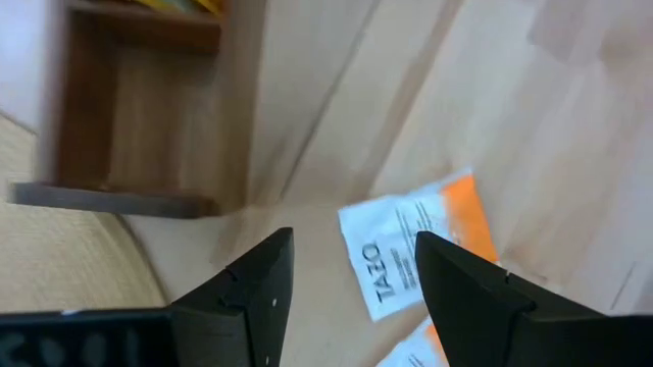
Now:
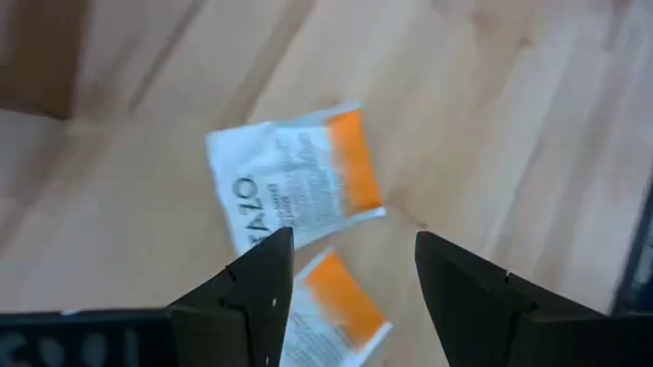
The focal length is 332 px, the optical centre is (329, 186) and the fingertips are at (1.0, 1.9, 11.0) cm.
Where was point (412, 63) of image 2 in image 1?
[528, 118]
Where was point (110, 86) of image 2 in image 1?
[269, 178]
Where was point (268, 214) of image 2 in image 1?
[391, 273]
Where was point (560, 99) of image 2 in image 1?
out of view
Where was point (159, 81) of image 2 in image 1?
[300, 169]
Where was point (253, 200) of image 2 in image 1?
[377, 262]
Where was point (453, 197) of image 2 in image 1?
[582, 248]
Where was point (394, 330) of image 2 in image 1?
out of view
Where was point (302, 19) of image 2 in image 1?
[416, 92]
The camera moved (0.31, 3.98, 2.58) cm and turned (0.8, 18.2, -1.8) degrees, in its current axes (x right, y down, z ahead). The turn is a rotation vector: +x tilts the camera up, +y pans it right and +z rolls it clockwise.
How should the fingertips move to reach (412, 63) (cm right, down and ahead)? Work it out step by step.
Same point in image 1: (528, 118)
Lens distortion: small
Without the rotation = (528, 118) rotated by (-0.8, -18.2, 1.8) degrees = (405, 135)
Parallax in y = 135 - 63 = 72 px
Pixels from centre = 135 - 186 = -51 px
Depth = (focal length * move down - pixels from centre * move ahead) / parallax = (332 * 3.98 - (-51) * 2.58) / 72 = (1321.36 - (-131.58)) / 72 = 1452.94 / 72 = 20.2 cm
Right of the camera = (x - centre x) * depth / focal length = (412 - 329) * 20.2 / 332 = 5.0 cm
Down from the camera = (y - centre y) * depth / focal length = (63 - 186) * 20.2 / 332 = -7.5 cm
Offset = (right, down, depth) - fingertips = (5.0, -7.5, 20.2) - (1.0, 1.9, 11.0) = (4.0, -9.4, 9.2) cm
Between the fingers? no
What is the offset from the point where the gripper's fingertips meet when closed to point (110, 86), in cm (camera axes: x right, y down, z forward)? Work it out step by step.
Same point in image 1: (269, 178)
Lens distortion: small
Without the rotation = (269, 178) rotated by (-0.8, -18.2, 1.8) degrees = (149, 178)
Parallax in y = 178 - 86 = 92 px
Pixels from centre = 178 - 186 = -8 px
Depth = (focal length * move down - pixels from centre * move ahead) / parallax = (332 * 3.98 - (-8) * 2.58) / 92 = (1321.36 - (-20.64)) / 92 = 1342 / 92 = 14.6 cm
Right of the camera ~ -9.8 cm
Down from the camera ~ -4.5 cm
Offset = (right, down, depth) - fingertips = (-9.8, -4.5, 14.6) - (1.0, 1.9, 11.0) = (-10.8, -6.4, 3.6) cm
Between the fingers? no
